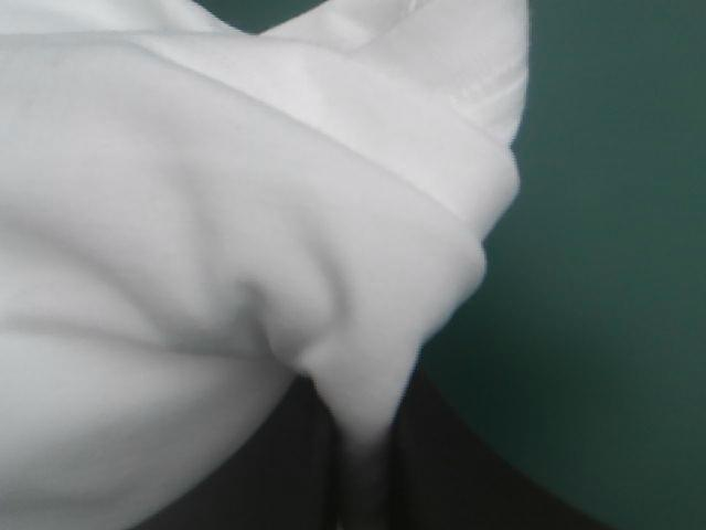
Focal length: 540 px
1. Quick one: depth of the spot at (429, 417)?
Depth: 87 millimeters.
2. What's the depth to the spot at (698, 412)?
Close to 145 millimeters.
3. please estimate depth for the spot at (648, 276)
Its depth is about 147 millimeters.
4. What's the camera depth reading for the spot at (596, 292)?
149 millimeters or so.
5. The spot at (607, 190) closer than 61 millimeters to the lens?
No.
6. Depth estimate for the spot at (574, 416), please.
Estimated at 150 millimeters.
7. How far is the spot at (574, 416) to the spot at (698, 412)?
Straight line: 31 millimeters.
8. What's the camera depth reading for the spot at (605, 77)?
Estimated at 149 millimeters.
